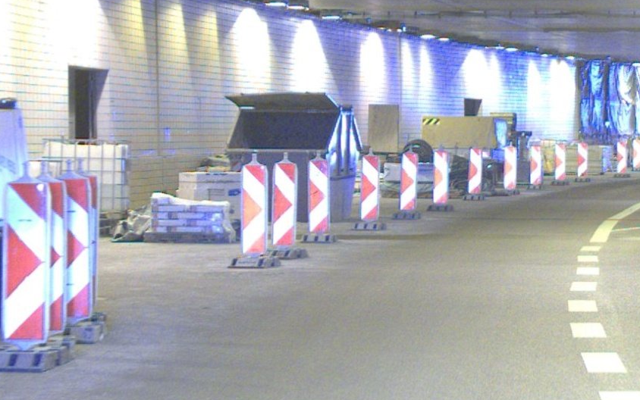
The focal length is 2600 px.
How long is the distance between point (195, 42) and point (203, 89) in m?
1.12

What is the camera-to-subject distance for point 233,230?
3646cm

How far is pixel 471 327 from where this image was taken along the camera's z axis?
67.2 ft

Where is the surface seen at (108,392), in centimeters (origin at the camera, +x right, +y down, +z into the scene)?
(-124, 112, 1533)

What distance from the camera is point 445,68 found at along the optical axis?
77221 millimetres

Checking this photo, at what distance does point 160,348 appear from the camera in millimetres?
18285

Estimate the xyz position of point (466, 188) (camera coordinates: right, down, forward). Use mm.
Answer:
(2905, -234, 51360)

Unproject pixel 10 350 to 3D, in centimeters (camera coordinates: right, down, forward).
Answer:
(-215, 104, 1816)

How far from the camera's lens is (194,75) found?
49.0 m

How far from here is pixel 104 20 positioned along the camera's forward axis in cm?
4192

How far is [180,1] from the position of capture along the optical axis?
4786cm

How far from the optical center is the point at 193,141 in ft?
161

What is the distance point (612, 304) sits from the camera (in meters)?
23.3
